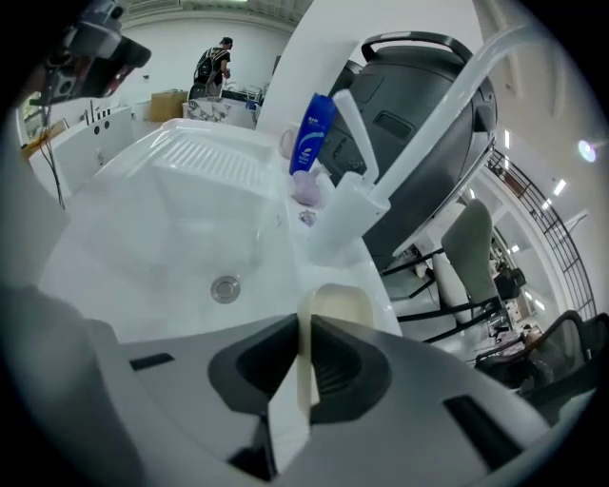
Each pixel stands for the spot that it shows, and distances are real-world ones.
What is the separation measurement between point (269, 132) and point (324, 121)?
1.544 ft

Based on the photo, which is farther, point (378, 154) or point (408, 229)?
point (408, 229)

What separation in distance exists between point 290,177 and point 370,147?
247 mm

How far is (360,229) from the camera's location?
13.5 centimetres

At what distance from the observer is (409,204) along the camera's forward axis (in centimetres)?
39.5

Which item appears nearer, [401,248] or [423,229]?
[423,229]

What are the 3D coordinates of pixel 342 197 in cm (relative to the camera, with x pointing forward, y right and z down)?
(12.7, 3.3, -4.3)

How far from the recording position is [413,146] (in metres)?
0.08

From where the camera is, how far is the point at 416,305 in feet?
3.44

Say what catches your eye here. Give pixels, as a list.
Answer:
- cream-coloured shallow dish (343, 302)

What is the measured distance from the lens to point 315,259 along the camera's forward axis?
0.18 m

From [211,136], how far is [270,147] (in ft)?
0.58

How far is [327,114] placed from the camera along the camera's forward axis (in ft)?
0.70

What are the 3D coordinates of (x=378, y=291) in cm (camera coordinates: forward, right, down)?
(19.0, 10.4, 6.9)

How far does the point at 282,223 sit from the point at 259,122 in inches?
23.08

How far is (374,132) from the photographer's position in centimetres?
34.4

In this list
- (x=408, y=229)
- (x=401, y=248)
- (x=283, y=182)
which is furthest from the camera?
(x=401, y=248)

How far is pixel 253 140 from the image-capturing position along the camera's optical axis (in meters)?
0.36
